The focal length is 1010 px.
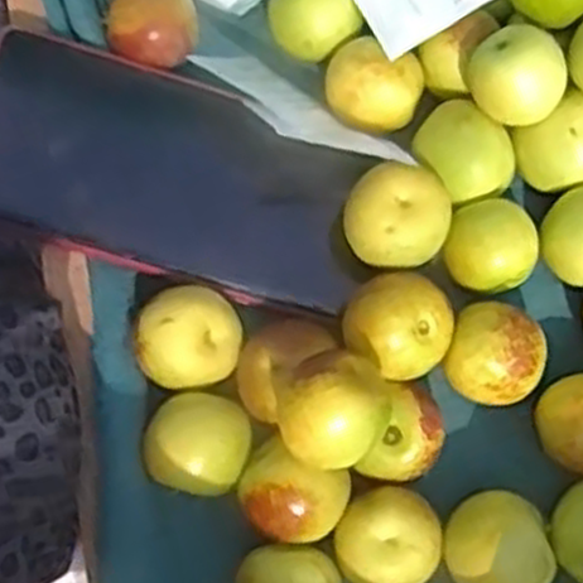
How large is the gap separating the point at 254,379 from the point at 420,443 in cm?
6.2

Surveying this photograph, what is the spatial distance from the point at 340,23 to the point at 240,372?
0.137 meters

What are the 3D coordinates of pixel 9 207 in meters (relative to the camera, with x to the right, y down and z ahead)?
(-0.101, -0.030, 0.371)

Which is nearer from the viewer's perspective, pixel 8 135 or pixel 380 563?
pixel 380 563

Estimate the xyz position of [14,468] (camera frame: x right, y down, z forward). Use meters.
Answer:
(-0.079, 0.051, 0.297)

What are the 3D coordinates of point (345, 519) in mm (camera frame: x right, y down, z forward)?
(18, 78, 344)

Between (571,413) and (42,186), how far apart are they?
20.6 centimetres

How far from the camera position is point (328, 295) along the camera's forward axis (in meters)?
0.387

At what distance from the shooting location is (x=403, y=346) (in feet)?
1.145

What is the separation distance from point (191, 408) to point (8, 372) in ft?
0.232

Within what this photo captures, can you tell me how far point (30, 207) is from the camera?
14.66 inches

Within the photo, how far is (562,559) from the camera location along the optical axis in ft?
1.129

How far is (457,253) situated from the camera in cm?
36.3

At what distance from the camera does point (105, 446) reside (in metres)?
0.358

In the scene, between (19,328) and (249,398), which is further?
(249,398)

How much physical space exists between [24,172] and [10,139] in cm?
1.3

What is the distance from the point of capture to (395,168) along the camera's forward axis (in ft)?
1.168

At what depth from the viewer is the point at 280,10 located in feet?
1.271

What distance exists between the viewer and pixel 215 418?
35.3cm

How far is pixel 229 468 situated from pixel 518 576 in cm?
10.5
